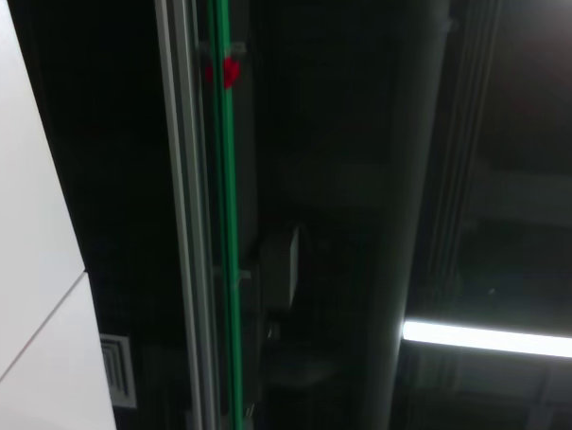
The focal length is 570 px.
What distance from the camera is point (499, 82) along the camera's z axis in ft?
6.91

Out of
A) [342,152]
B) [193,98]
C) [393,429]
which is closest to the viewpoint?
[193,98]

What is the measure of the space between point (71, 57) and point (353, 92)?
1.04 metres

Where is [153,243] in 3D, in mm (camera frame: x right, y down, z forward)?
(-541, 118, 2346)

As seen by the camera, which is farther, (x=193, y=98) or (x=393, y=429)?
(x=393, y=429)

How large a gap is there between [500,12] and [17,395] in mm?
1926

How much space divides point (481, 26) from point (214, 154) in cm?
102.8

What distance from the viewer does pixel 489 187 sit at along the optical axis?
2.28 metres

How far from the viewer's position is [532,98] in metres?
2.12

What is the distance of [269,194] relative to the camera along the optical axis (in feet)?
7.62

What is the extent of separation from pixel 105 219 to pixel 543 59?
175.0 cm

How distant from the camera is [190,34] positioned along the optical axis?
1.81 metres

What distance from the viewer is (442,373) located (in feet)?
8.44

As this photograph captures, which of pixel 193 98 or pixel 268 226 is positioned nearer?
pixel 193 98

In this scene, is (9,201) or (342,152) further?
(342,152)

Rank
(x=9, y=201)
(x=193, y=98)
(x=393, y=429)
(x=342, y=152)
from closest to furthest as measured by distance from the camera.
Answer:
1. (x=9, y=201)
2. (x=193, y=98)
3. (x=342, y=152)
4. (x=393, y=429)

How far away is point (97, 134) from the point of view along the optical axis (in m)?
2.22

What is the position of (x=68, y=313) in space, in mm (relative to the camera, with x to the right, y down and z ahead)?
(-286, 130, 755)

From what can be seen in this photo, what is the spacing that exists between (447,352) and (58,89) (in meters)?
1.92

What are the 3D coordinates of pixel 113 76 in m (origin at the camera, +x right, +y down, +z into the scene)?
(-0.633, -0.510, 2.126)

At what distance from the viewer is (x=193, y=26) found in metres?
1.81

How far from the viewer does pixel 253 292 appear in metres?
2.24

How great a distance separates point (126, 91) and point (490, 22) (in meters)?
1.32
